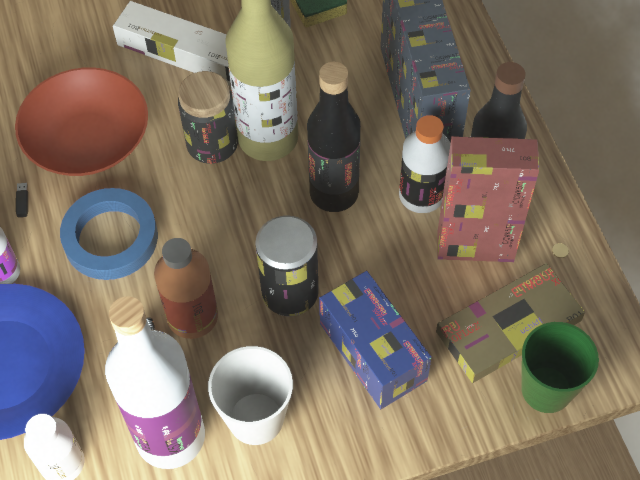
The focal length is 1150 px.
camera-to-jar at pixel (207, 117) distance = 1.35 m
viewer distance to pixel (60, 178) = 1.42 m
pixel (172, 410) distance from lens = 1.11 m
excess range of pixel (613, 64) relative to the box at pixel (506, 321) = 0.37 m
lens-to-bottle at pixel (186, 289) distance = 1.22 m
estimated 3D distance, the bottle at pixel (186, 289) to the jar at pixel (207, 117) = 0.24 m
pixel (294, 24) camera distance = 1.54 m
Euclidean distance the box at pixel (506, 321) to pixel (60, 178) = 0.57 m
